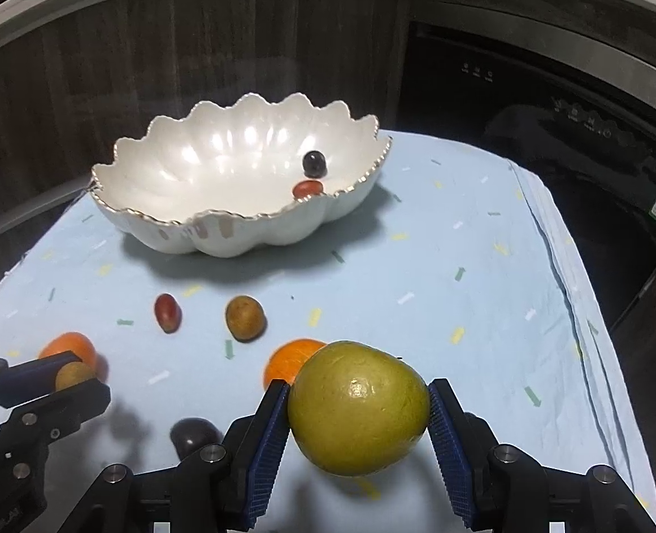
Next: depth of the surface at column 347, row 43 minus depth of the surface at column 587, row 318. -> approx. 37.5cm
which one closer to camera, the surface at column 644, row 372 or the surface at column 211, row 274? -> the surface at column 211, row 274
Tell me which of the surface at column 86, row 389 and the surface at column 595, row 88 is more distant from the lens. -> the surface at column 595, row 88
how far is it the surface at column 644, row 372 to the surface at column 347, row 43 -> approx. 76.7cm
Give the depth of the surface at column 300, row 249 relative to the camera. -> approx. 28.4cm
